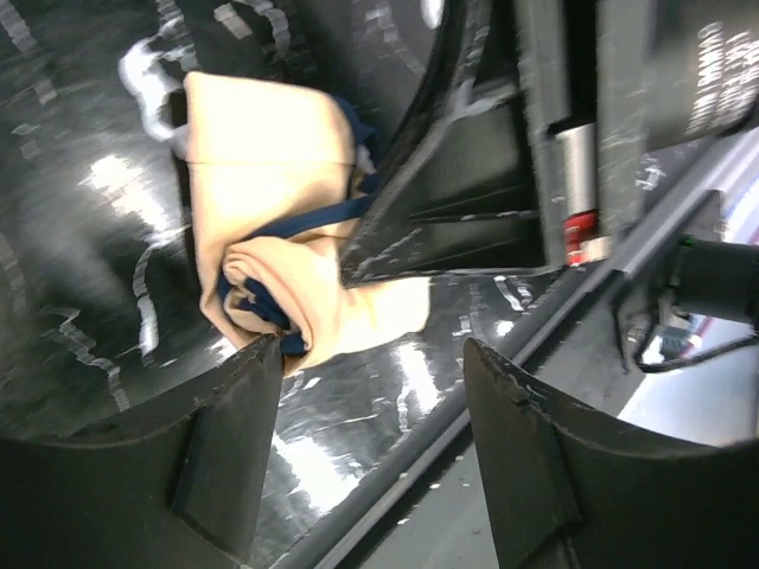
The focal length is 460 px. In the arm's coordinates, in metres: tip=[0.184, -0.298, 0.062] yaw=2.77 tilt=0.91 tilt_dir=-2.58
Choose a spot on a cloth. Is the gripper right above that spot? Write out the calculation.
Cloth: pixel (273, 159)
Where the gripper would land: (334, 331)
Offset right in the image ~ -0.018 m
Offset up in the image ~ 0.061 m
Image right, in the arm's axes = (cos(yaw), sin(yaw)) = (cos(2.77), sin(2.77)) = (-0.932, 0.363)
Image up, in the arm's axes = (-sin(yaw), cos(yaw)) = (-0.363, -0.932)
Move = offset right * image right + offset up * image up = -0.018 * (-0.932, 0.363) + 0.061 * (-0.363, -0.932) = (-0.005, -0.063) m
New position = tip + move = (0.184, -0.298) + (-0.005, -0.063) = (0.179, -0.361) m
Length of the move = sqrt((-0.005)**2 + (-0.063)**2) = 0.063 m
Lined up (within 0.02 m)? 0.063 >= 0.02, so no
